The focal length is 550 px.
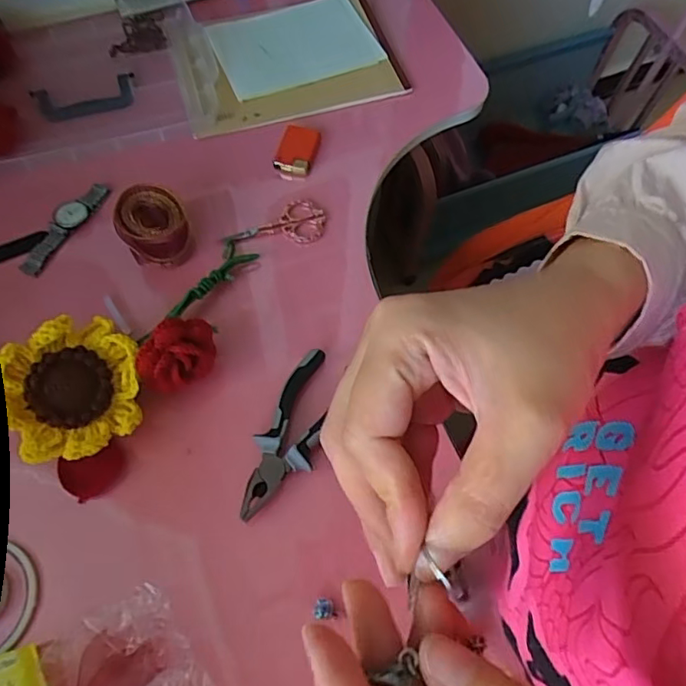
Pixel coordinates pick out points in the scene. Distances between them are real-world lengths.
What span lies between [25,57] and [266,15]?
30.1 centimetres

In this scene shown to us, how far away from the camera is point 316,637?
0.156 meters

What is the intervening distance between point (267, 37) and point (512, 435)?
27.49 inches

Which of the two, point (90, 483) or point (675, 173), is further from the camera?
point (90, 483)

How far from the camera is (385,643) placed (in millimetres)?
164

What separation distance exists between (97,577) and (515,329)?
0.392m

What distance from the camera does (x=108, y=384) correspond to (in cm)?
44.1

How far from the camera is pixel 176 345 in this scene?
444mm

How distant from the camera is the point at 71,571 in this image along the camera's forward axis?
0.427 m

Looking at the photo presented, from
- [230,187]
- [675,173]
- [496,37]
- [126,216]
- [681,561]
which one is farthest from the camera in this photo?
[496,37]

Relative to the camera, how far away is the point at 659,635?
193mm

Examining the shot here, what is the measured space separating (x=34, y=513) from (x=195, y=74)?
0.512m

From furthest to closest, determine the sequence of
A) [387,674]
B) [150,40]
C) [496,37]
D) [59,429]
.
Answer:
[496,37] → [150,40] → [59,429] → [387,674]

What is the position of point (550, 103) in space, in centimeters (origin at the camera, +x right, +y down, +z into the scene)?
(56.3, -65.0, 149.9)

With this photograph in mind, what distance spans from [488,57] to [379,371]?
145.9 centimetres

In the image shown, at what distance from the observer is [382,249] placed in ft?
4.356

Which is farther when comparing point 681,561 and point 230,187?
point 230,187

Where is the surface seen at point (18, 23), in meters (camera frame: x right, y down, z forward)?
(-0.403, -0.396, 0.686)

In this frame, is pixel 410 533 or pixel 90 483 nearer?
pixel 410 533

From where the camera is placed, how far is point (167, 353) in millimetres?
445

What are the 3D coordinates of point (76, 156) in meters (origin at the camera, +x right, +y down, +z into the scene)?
(-0.294, -0.205, 0.610)

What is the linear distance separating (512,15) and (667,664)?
1.495m

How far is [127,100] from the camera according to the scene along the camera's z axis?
0.645 meters
